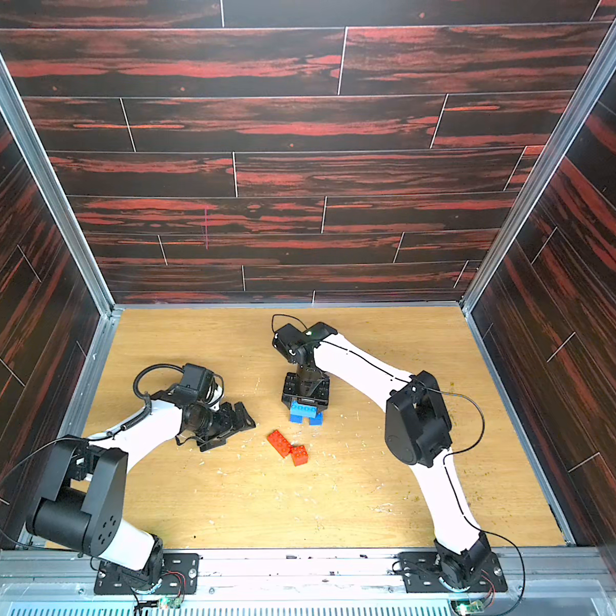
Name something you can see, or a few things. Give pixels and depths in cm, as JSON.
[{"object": "red 2x2 brick", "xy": [300, 455], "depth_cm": 87.4}, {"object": "red 2x4 brick", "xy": [281, 445], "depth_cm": 91.0}, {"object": "aluminium front rail", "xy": [343, 581], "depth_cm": 74.8}]
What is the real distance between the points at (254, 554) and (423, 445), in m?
0.445
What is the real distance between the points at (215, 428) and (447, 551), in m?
0.482
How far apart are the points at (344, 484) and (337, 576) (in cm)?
18.5
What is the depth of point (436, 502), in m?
0.623
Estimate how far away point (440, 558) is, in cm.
67.7
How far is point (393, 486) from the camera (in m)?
0.868
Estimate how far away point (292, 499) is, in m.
0.852
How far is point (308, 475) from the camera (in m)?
0.885
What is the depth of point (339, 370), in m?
0.667
